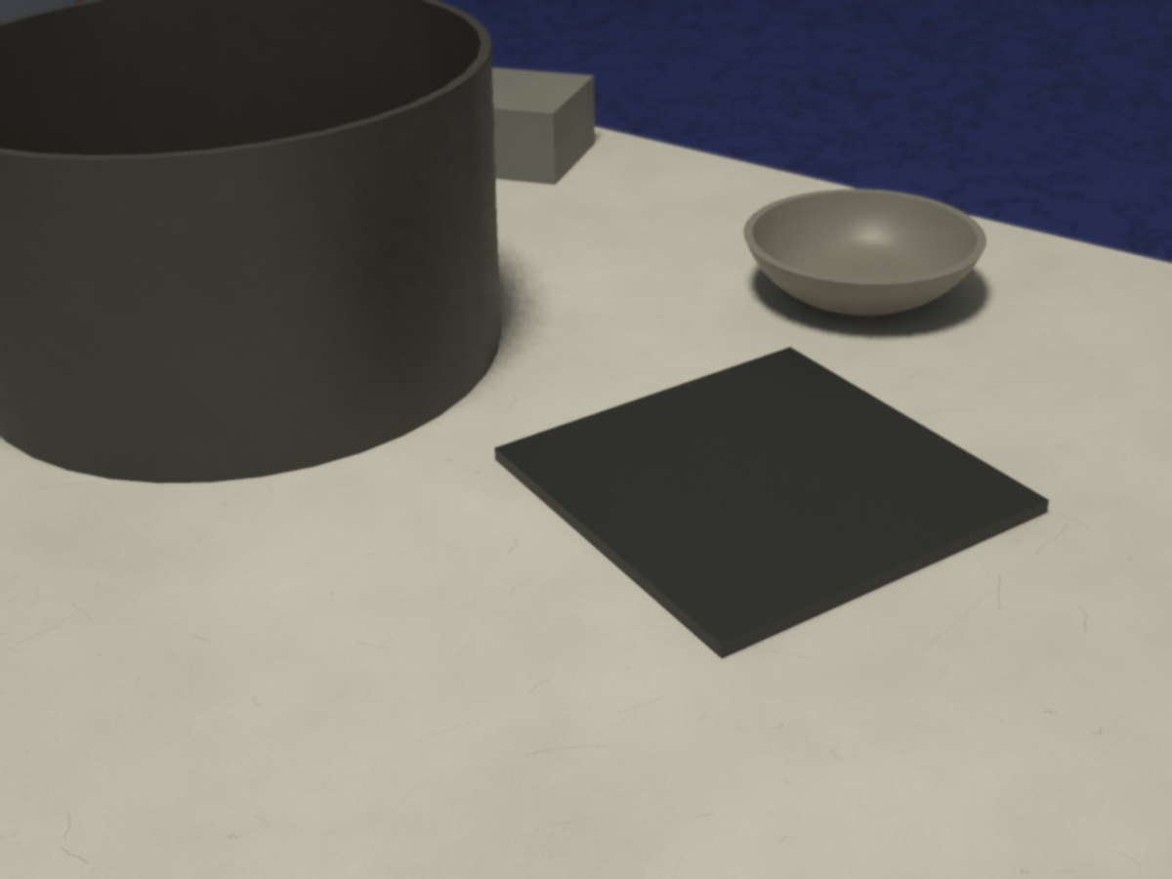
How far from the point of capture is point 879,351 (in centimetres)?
47.0

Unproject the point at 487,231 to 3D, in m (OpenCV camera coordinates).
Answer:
(-0.029, -0.062, 0.447)

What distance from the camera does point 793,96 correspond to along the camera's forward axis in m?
3.344

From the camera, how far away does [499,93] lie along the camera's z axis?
23.91 inches

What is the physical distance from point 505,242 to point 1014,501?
0.765 ft

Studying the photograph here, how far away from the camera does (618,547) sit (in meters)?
0.375

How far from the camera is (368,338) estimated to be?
410mm

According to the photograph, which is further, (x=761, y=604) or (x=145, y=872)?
(x=761, y=604)

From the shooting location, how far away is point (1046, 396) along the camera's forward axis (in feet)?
1.453

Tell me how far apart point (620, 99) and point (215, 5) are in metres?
2.925

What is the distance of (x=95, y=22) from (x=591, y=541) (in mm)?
257

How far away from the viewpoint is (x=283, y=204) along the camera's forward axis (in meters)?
0.378

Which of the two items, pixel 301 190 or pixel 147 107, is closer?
pixel 301 190

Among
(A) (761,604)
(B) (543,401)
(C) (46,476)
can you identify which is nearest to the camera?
(A) (761,604)

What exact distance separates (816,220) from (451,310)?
15.8 centimetres

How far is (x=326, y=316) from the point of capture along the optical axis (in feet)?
1.309

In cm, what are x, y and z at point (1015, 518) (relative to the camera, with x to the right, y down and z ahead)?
(11.0, 2.0, 38.3)
